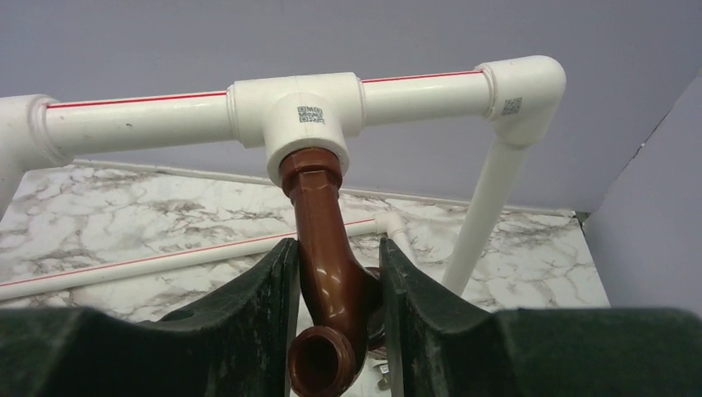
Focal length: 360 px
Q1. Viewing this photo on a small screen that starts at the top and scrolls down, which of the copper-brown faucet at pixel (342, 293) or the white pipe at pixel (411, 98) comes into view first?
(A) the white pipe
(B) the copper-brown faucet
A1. (A) the white pipe

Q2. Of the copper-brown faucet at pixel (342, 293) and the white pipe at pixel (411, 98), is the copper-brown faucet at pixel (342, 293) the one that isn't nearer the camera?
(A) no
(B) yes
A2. (A) no

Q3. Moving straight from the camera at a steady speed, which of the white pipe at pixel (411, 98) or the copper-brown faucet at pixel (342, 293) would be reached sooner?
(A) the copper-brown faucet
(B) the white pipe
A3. (A) the copper-brown faucet

